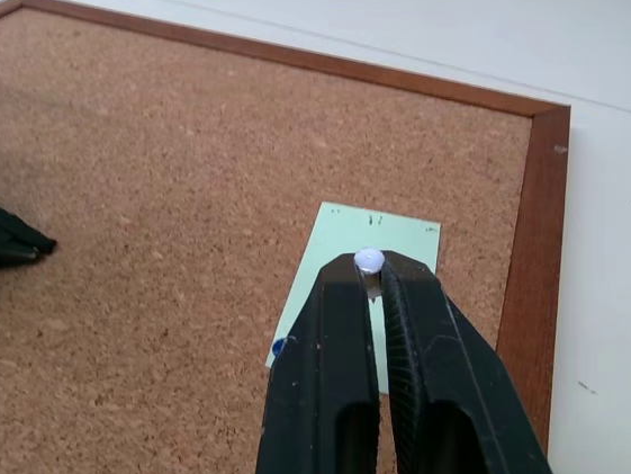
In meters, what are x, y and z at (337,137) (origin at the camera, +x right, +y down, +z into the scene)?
(0.011, -0.049, 0.219)

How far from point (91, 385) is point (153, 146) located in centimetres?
11.8

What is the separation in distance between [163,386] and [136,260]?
2.11 inches

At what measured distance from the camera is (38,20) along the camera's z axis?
0.30 metres

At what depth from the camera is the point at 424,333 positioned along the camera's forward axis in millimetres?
67

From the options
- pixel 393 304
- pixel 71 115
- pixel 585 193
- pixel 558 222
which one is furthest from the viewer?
pixel 71 115

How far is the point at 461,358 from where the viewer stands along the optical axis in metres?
0.06

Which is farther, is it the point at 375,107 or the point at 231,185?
the point at 375,107

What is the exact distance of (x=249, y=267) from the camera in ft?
0.56

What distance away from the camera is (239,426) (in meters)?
0.13

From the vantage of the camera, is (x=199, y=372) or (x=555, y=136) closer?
(x=199, y=372)

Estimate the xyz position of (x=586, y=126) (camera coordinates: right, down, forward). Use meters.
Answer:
(0.150, -0.061, 0.237)

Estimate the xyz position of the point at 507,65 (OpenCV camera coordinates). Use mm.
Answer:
(125, -111, 281)

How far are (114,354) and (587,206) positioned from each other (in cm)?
20.4

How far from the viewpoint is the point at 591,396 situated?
141 millimetres

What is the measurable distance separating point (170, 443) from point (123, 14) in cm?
29.8

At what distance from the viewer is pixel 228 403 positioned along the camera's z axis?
136 mm

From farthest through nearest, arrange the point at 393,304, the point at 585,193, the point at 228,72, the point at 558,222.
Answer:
1. the point at 228,72
2. the point at 585,193
3. the point at 558,222
4. the point at 393,304

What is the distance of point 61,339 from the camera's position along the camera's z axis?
0.15 meters

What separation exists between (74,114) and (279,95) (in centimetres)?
10.9

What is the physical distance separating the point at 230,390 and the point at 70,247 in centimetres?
9.1

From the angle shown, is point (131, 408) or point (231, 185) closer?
point (131, 408)

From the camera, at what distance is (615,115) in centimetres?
24.4
